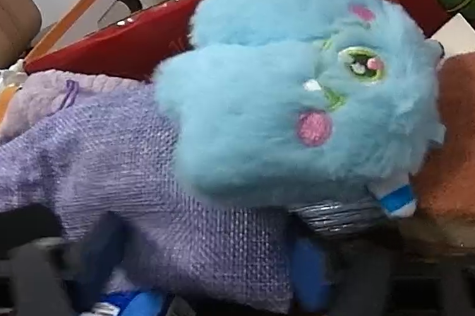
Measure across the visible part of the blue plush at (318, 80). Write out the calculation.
Real size ~ 7.8 cm
Edge pixels: (156, 97), (435, 69)
Size in the image = sqrt((435 - 156)**2 + (97 - 69)**2) = 280 px
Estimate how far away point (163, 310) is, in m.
0.15
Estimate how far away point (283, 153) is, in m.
0.11
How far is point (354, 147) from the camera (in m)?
0.11
